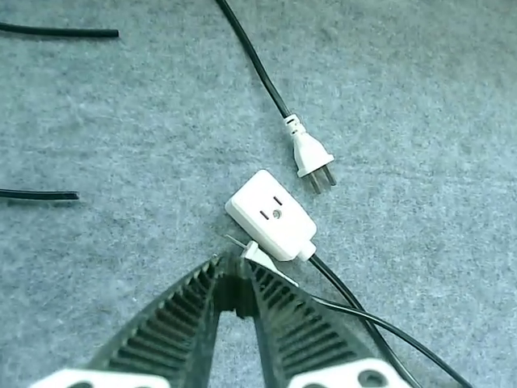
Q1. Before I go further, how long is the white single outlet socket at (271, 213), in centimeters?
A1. 5.6 cm.

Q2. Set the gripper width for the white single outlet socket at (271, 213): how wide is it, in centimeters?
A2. 3.2 cm.

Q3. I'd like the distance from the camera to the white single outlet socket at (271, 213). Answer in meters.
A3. 0.205 m.

